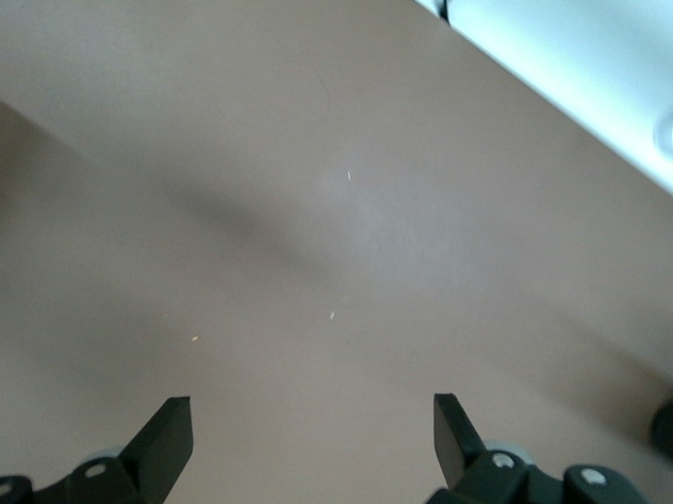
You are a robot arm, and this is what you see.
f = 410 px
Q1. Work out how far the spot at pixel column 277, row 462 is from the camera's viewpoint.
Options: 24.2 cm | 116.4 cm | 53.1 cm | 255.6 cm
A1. 53.1 cm

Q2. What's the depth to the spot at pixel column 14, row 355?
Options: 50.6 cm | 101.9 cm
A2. 50.6 cm

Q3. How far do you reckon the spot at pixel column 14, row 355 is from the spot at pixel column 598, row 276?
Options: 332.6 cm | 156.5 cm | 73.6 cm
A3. 73.6 cm

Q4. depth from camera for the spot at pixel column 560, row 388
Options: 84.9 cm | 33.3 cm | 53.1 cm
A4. 53.1 cm

